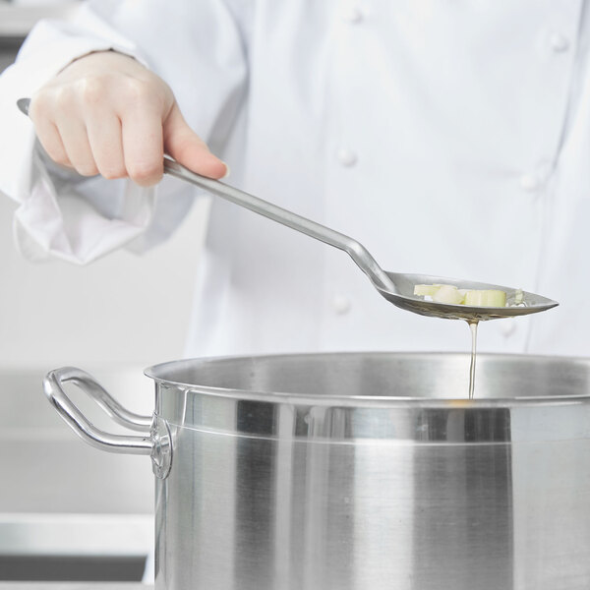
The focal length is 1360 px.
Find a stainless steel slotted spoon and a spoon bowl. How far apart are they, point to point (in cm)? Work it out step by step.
Stainless steel slotted spoon: pixel (363, 260), depth ~ 82.0 cm
Spoon bowl: pixel (457, 310), depth ~ 79.5 cm
Difference in the image plane ~ 6.2 cm
Depth difference = 82.0 - 79.5 = 2.5 cm
Total distance = sqrt(difference in the image plane**2 + depth difference**2) = sqrt(6.2**2 + 2.5**2) = 6.7 cm
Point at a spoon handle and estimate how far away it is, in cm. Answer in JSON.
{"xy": [276, 216], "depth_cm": 79.3}
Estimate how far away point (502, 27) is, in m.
1.053
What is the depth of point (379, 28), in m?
1.077
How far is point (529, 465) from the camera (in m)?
0.617
